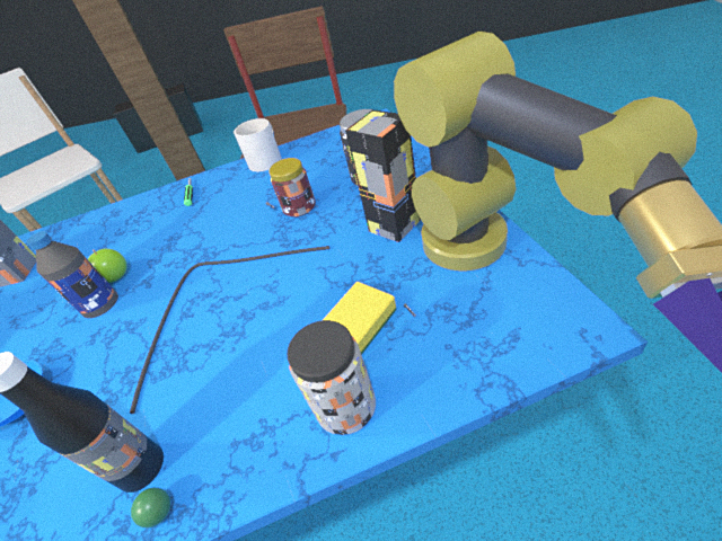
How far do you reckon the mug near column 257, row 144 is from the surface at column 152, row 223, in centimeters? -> approx. 29.4 cm
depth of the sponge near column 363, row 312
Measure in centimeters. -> approx. 59.5 cm
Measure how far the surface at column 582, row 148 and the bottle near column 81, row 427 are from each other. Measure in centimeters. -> approx. 61.3 cm
